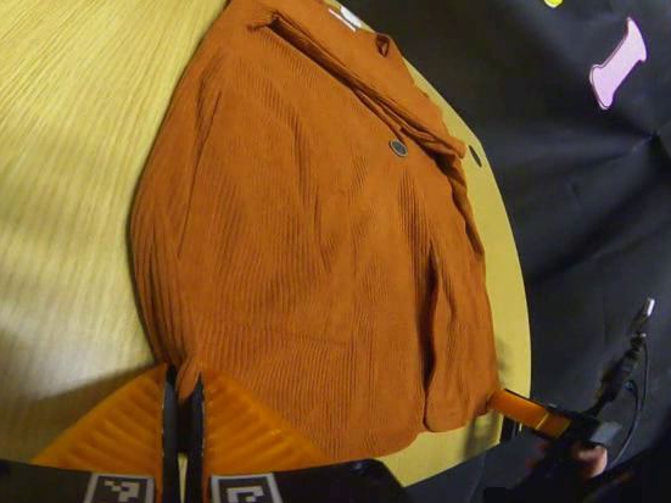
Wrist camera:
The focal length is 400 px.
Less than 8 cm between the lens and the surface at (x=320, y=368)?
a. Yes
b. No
b.

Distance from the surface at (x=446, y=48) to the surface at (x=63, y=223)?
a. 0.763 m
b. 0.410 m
a.

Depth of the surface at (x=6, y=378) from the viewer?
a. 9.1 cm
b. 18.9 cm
a.

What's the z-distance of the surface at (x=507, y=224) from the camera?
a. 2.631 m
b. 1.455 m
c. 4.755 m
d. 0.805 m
d.

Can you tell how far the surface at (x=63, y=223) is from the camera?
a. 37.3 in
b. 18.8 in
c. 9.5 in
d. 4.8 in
d.

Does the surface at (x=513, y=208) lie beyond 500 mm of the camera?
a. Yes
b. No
a.

